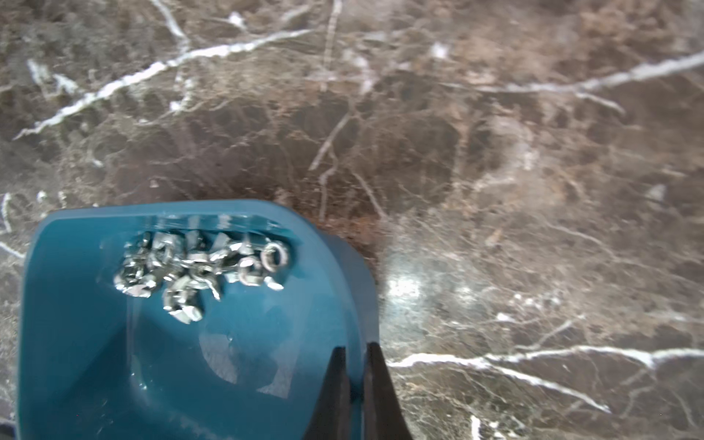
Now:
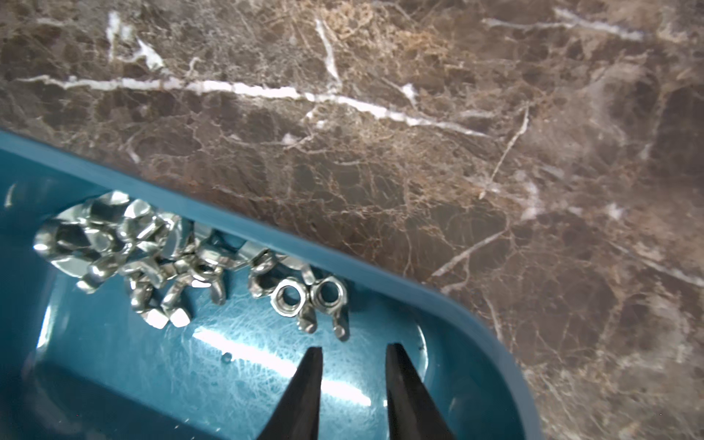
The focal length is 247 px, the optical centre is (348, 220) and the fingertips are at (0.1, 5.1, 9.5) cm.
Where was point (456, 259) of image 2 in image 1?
[322, 150]
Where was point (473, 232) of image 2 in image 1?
[327, 123]
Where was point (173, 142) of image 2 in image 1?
[112, 141]
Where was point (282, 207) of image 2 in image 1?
[194, 160]
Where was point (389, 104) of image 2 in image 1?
[227, 40]
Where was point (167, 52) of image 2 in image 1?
[74, 74]
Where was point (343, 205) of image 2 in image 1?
[230, 141]
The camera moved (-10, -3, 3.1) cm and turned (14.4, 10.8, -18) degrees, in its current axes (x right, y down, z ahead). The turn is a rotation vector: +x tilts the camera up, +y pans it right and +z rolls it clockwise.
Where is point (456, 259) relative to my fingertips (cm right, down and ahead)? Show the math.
Same point in image 1: (322, 150)
Lens distortion: small
Without the rotation = (322, 150) rotated by (-14.4, -10.8, 18) degrees = (290, 200)
Disparity in x = 290 − 456 = -166 px
Pixels from centre = 290 − 348 = -58 px
Depth = (focal length × move right − pixels from centre × move ahead) ÷ disparity = (247 × (-10) − (-58) × 3.1) ÷ (-166) = (-2470 − (-179.8)) ÷ (-166) = -2290.2 ÷ (-166) = 13.8 cm
Right of the camera ≈ 6.0 cm
Down from the camera ≈ 2.0 cm
From the fingertips = (right, down, depth) − fingertips = (6.0, 2.0, 13.8) − (0.1, 5.1, 9.5) = (5.9, -3.1, 4.3) cm
If I closed now, would that point be between the fingertips? no
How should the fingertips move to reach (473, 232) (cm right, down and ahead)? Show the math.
Same point in image 1: (327, 123)
Lens distortion: small
Without the rotation = (327, 123) rotated by (-14.4, -10.8, 18) degrees = (303, 179)
Disparity in x = 303 − 473 = -170 px
Pixels from centre = 303 − 348 = -45 px
Depth = (focal length × move right − pixels from centre × move ahead) ÷ disparity = (247 × (-10) − (-45) × 3.1) ÷ (-170) = (-2470 − (-139.5)) ÷ (-170) = -2330.5 ÷ (-170) = 13.7 cm
Right of the camera = (x − centre x) × depth ÷ focal length = (473 − 348) × 13.7 ÷ 247 = 6.9 cm
Down from the camera = (y − centre y) × depth ÷ focal length = (232 − 220) × 13.7 ÷ 247 = 0.7 cm
From the fingertips = (right, down, depth) − fingertips = (6.9, 0.7, 13.7) − (0.1, 5.1, 9.5) = (6.8, -4.4, 4.2) cm
If I closed now, would that point be between the fingertips? no
